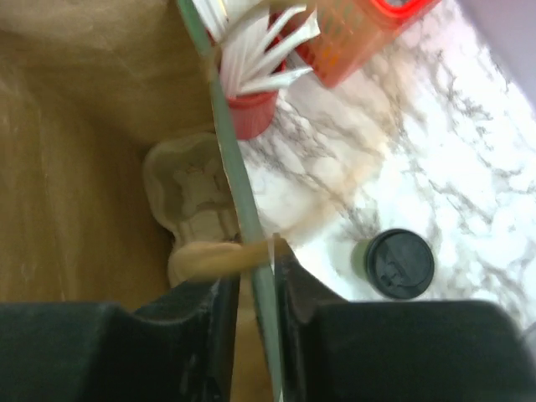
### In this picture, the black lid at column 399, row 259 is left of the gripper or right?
My answer: right.

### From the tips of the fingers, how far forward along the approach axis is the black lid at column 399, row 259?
It's 12.4 centimetres.

